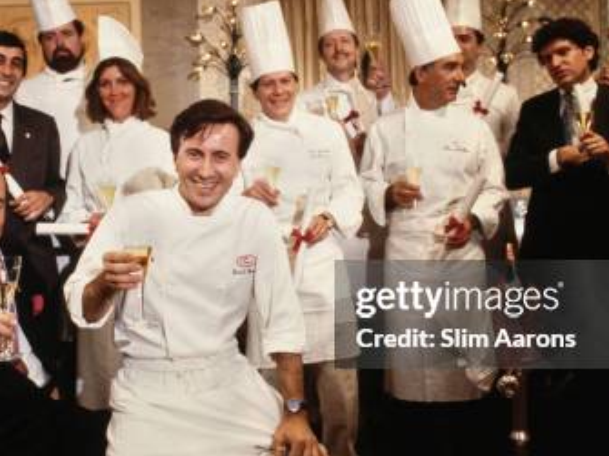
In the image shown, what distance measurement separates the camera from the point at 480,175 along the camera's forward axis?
3336 millimetres

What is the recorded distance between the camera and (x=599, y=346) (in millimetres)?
3339

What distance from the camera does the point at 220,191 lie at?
207 cm

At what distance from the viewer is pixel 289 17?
7699 millimetres

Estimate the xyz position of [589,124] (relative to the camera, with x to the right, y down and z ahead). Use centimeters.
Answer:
(116, -43, 311)

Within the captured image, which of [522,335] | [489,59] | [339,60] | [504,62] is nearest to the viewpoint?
[522,335]

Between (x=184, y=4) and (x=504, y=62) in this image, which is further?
(x=184, y=4)

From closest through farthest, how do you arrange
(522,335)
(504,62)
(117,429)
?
(117,429) → (522,335) → (504,62)

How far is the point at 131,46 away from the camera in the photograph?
11.5 ft

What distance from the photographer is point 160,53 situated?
26.5 feet

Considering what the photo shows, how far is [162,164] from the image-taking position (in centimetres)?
323

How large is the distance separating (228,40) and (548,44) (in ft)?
15.4

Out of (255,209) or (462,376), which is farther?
(462,376)

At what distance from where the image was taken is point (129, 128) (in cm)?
318

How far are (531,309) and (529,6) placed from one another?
5.34 m

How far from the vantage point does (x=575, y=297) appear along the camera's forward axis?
3353 mm

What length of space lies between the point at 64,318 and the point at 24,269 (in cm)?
52

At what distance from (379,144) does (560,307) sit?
3.52 ft

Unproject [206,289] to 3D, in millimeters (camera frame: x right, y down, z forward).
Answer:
(-278, 173, 2059)

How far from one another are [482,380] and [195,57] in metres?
5.63

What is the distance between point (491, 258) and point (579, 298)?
2.13 feet

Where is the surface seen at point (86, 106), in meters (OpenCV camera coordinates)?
(-1.02, -0.57, 3.33)

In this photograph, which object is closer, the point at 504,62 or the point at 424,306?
the point at 424,306
